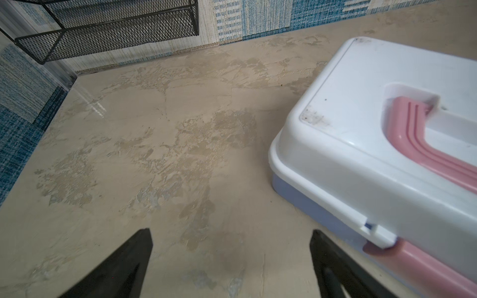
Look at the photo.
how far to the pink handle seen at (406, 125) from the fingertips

13.9 centimeters

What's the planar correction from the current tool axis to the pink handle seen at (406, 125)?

right: 12.3 centimeters, up: 4.7 centimeters

